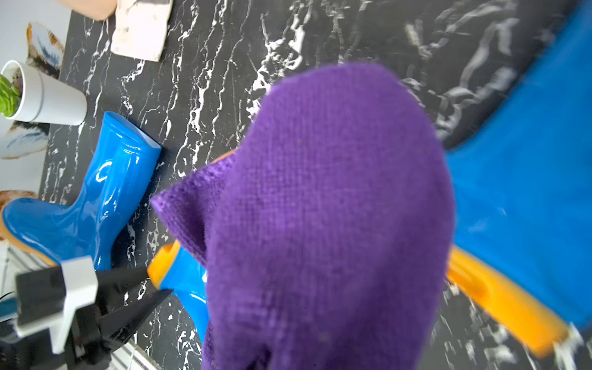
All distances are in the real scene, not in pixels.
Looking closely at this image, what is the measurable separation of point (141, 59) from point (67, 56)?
9.27 inches

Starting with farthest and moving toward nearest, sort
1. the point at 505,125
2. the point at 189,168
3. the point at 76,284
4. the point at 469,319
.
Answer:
1. the point at 189,168
2. the point at 469,319
3. the point at 505,125
4. the point at 76,284

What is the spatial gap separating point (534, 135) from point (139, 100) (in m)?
0.528

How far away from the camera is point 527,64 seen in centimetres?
19.6

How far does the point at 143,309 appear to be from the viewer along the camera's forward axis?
0.787 ft

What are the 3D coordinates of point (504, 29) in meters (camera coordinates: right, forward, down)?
(0.211, 0.202, -0.143)

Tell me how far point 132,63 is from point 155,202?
441mm

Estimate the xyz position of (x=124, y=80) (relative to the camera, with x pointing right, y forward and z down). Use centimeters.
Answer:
(-30.7, 38.7, -18.4)

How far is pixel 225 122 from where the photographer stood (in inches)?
12.21

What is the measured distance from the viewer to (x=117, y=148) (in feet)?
1.068

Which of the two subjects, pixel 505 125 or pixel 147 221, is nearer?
pixel 505 125

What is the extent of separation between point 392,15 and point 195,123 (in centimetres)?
29.5

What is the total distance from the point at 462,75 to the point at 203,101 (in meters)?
0.333

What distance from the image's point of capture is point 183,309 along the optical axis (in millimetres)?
335

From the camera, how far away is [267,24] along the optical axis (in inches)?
11.30

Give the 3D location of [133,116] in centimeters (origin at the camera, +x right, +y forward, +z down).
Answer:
(-28.4, 37.9, -11.9)

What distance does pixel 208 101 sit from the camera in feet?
1.052

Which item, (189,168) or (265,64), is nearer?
(265,64)

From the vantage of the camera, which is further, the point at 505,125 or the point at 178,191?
the point at 505,125

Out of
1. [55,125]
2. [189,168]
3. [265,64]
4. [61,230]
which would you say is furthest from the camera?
[55,125]

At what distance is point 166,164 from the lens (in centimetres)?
35.0

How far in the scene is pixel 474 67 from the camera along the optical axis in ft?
0.689

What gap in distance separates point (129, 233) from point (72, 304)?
9.57 inches
